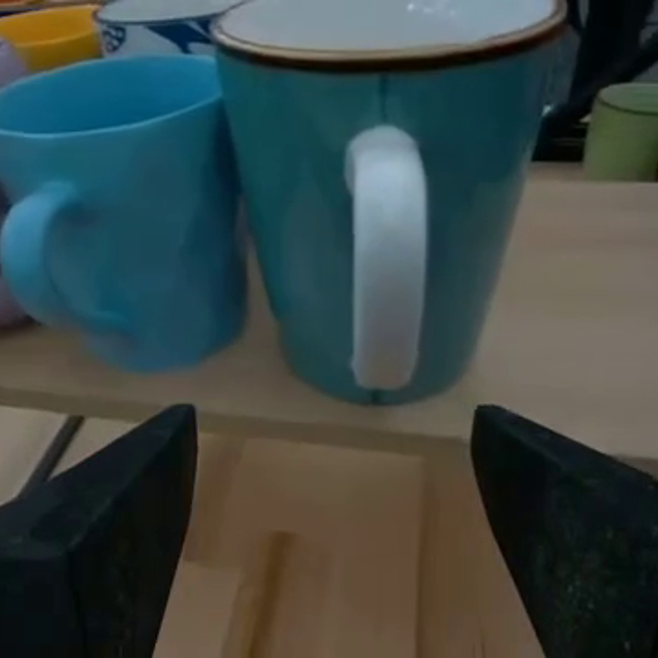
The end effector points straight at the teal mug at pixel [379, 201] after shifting 8mm right and 39mm up.
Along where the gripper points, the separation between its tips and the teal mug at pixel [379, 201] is 30mm.
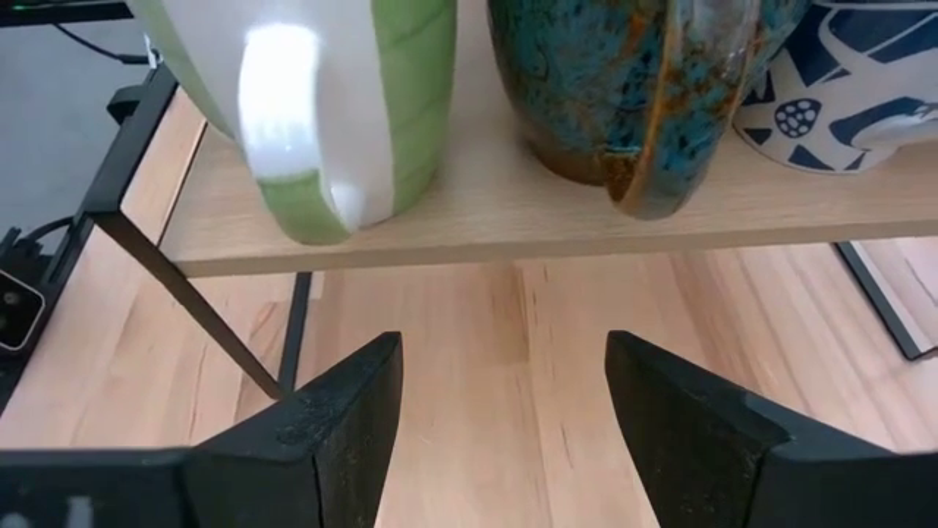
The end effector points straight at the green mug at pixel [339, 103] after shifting 42mm left and 52mm up.
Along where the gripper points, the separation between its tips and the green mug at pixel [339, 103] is 31mm.
